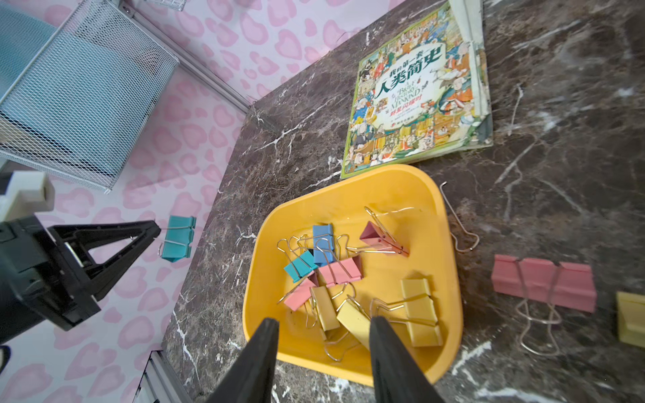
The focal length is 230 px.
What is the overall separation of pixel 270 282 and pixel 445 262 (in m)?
0.230

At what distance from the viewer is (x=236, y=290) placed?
43.0 cm

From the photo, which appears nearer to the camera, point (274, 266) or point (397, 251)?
point (397, 251)

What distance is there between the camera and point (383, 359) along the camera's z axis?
75 mm

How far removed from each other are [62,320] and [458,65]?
456mm

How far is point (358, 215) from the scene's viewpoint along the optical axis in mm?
291

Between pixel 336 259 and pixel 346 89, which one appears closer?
pixel 336 259

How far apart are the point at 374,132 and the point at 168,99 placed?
0.638 metres

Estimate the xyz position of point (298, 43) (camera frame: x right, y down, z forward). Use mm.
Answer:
(-54, -367, 558)

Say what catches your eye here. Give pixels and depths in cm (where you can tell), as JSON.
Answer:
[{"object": "yellow clip", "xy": [632, 324]}, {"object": "loose wire handle", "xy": [460, 223]}, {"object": "pink clip", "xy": [543, 283], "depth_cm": 15.1}, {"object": "teal binder clip", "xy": [178, 241], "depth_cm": 25.4}]

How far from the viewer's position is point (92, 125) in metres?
0.448

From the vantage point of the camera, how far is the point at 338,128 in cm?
39.8

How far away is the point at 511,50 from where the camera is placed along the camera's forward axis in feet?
0.795

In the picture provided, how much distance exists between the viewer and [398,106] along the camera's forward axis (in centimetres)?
31.3

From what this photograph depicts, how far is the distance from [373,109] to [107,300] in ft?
2.340

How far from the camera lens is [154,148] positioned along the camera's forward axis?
2.044 feet

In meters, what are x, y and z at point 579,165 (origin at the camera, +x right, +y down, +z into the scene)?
(0.202, -0.027, 0.174)

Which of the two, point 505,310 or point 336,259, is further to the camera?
point 336,259
